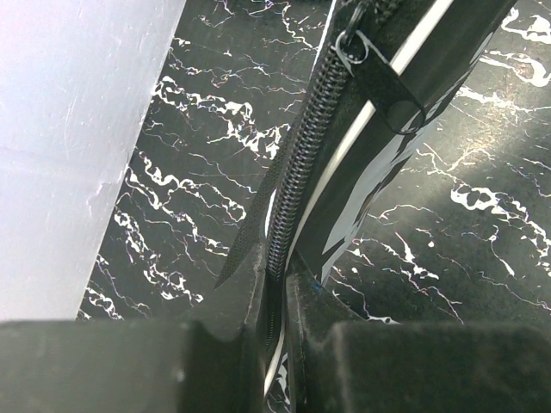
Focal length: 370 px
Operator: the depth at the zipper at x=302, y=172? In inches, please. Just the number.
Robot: 3.8
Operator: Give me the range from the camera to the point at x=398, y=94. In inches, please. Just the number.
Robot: 3.5
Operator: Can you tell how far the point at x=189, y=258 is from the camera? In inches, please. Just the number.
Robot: 22.5
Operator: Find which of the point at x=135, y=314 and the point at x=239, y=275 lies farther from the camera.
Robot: point at x=135, y=314
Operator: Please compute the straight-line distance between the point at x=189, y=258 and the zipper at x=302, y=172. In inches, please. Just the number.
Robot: 19.8
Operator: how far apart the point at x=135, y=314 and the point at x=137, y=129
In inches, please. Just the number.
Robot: 12.5
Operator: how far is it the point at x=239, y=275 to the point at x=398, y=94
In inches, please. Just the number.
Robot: 2.5
